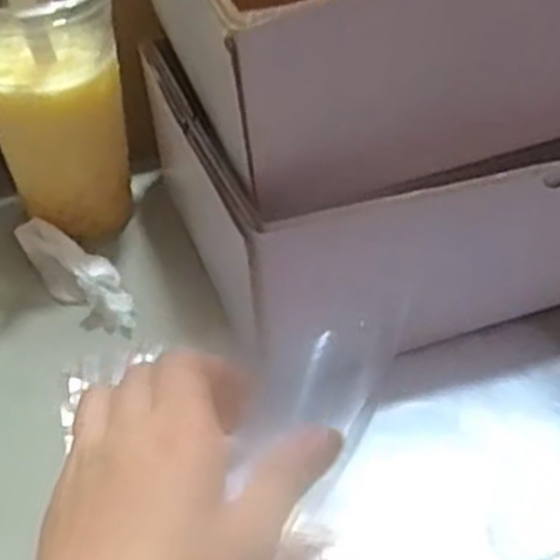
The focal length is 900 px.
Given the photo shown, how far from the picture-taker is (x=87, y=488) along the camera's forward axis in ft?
1.075

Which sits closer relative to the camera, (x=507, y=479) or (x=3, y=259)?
(x=507, y=479)

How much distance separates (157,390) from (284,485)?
62 millimetres

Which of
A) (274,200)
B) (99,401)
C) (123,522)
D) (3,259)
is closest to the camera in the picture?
(123,522)

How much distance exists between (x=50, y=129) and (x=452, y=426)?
26.4cm

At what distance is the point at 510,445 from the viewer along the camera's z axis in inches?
16.39

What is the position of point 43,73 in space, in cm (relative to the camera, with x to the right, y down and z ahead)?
(-12.2, -10.7, 47.9)

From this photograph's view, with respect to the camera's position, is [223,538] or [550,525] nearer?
[223,538]

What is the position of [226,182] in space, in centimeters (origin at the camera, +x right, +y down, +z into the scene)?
(-2.4, -4.4, 41.1)

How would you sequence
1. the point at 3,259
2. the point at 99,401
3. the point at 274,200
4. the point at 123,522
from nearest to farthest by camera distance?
the point at 123,522
the point at 99,401
the point at 274,200
the point at 3,259

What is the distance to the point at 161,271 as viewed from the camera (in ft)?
1.719

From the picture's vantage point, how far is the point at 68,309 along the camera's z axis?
50.7 cm

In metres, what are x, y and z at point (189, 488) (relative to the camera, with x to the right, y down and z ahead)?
(-0.031, 0.073, 0.316)

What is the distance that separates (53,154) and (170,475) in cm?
25.2

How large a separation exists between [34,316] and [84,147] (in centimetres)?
9.8

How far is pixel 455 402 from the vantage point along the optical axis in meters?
0.432

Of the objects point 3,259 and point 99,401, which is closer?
point 99,401

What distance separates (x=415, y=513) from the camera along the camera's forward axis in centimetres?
39.1

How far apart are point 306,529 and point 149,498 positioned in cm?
9.4

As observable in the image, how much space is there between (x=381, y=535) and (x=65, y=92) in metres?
0.277

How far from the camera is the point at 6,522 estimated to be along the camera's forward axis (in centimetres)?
40.0

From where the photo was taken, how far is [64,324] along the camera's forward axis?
19.63 inches

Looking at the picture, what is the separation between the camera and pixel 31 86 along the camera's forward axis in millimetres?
473
